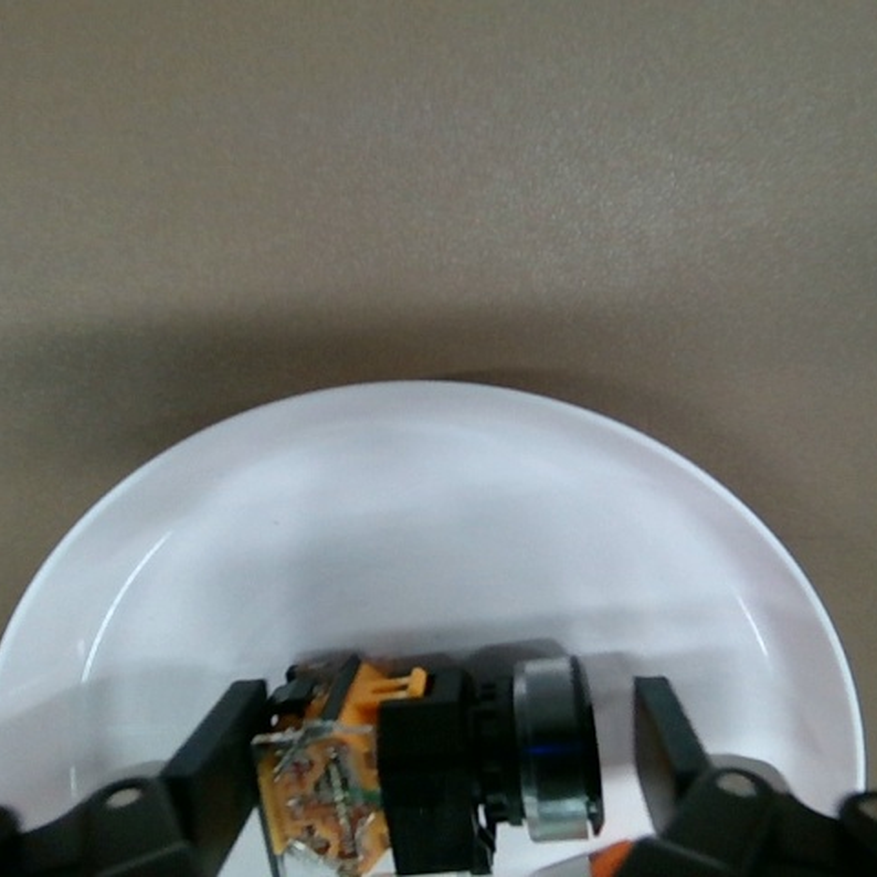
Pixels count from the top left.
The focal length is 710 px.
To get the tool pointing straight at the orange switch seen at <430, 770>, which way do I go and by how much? left: 0.002 meters, down: 0.000 meters
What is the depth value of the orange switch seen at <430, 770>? 0.135 meters
